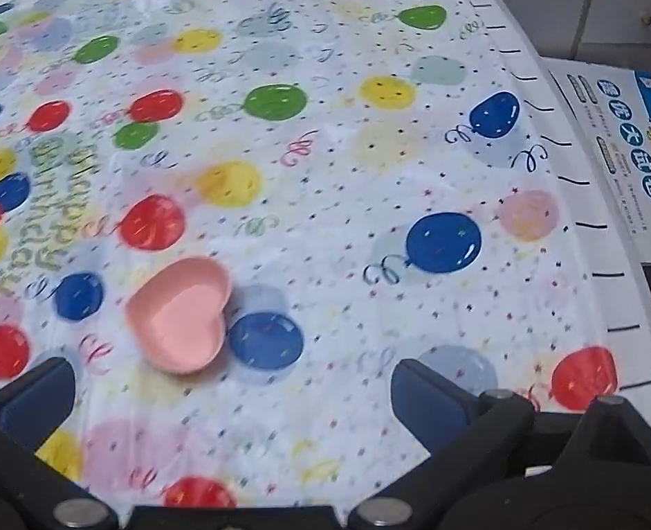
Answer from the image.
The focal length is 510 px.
Query: I wonder if point (x=170, y=327) is further away from the camera than point (x=457, y=139). Write 1 for yes and 0 for no.
Result: 0
Query: depth check: point (x=421, y=326) vs point (x=350, y=124), which is farther
Result: point (x=350, y=124)
Query: camera to point (x=48, y=50) distance pls
Result: 0.474 m
